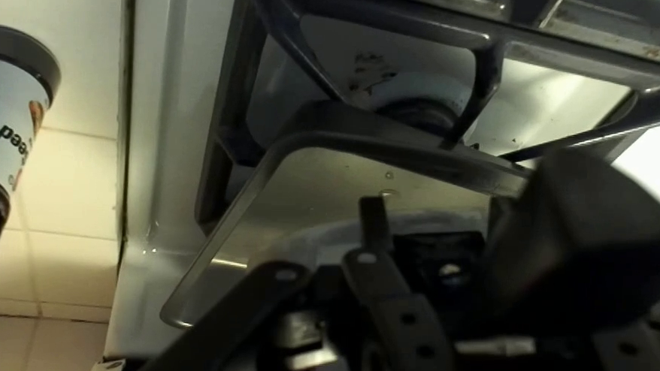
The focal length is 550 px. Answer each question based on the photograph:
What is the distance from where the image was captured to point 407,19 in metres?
0.267

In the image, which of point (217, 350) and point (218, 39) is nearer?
point (217, 350)

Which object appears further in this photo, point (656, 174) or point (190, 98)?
point (656, 174)

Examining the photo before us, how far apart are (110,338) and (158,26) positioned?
0.792ft

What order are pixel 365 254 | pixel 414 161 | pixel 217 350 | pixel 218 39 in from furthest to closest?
1. pixel 218 39
2. pixel 414 161
3. pixel 365 254
4. pixel 217 350

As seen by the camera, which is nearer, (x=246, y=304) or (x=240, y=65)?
(x=246, y=304)

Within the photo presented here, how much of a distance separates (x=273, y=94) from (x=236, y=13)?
0.060 m

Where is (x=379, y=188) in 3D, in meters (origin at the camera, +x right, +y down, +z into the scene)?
(0.022, 0.001, 0.246)

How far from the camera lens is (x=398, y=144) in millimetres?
229

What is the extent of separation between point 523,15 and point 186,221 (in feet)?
0.909

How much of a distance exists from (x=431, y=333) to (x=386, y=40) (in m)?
0.250

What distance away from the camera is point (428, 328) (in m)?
0.094

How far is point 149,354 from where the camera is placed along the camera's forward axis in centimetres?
40.2

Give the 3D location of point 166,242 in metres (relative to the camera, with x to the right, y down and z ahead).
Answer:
(-0.128, 0.044, 0.436)

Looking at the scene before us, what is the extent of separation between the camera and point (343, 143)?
0.221m

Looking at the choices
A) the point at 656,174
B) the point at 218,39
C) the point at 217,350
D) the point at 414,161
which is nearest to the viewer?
the point at 217,350

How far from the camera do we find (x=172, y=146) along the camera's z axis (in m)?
0.346

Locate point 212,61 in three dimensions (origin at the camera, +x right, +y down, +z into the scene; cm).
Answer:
(-6.2, -6.6, 29.1)

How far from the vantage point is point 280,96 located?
319mm

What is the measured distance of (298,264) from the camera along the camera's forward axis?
120 millimetres

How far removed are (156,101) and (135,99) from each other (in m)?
0.011

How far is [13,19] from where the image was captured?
0.850 ft

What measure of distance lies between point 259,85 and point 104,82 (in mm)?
82
